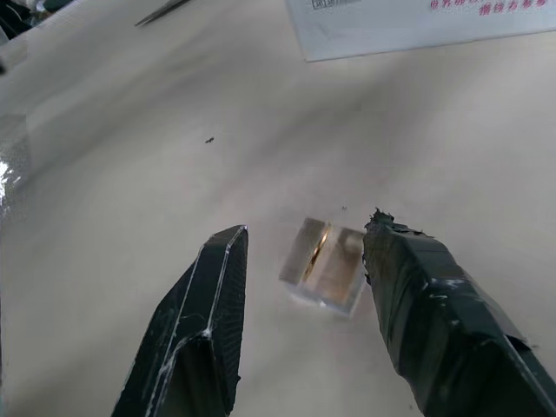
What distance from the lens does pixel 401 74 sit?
180mm

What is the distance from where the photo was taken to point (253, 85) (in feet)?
0.713

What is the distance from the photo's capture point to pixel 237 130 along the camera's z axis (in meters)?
0.200

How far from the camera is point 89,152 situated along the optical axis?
0.800 ft

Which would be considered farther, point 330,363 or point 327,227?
point 327,227

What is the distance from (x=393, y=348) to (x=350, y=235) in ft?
0.207

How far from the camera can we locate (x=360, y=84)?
0.610 ft

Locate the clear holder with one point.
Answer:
[326, 265]

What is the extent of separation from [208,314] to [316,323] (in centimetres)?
6.9

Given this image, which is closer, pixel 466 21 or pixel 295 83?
pixel 466 21

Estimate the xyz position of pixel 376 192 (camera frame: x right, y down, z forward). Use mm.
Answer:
(44, -7, 147)

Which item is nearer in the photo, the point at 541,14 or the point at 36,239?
the point at 541,14

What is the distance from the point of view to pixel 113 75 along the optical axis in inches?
11.66

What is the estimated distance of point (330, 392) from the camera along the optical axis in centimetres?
10.1

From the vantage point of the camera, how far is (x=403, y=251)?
0.075 metres

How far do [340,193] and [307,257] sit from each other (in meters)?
0.034

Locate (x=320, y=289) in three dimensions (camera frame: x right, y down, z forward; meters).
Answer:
(0.017, 0.031, 0.129)

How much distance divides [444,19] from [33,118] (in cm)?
33.6
